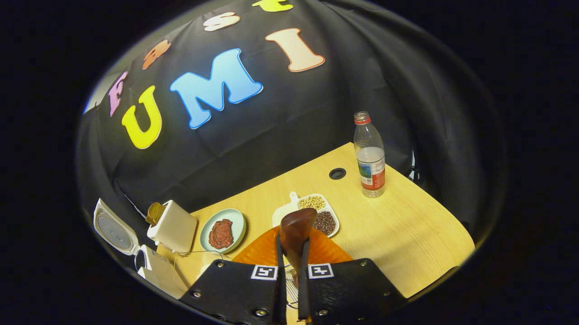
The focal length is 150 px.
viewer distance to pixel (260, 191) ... 50 cm
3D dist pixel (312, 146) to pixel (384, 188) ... 36 cm
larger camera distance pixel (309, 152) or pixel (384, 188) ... pixel (309, 152)
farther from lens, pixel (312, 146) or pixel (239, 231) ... pixel (312, 146)
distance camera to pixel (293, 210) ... 35 cm
